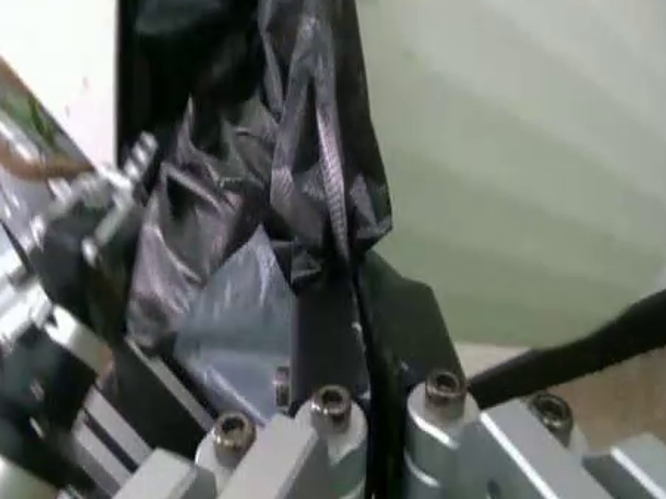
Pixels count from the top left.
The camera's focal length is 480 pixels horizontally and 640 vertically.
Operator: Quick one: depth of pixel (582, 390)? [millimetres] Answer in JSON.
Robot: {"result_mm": 586}
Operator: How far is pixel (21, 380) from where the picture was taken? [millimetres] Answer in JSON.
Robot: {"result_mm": 225}
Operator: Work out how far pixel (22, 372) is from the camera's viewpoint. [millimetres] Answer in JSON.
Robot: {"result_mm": 226}
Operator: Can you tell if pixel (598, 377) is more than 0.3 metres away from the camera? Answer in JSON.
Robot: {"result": true}
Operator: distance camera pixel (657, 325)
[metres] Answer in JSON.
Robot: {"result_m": 0.536}
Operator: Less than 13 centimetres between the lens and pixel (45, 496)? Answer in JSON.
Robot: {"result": false}
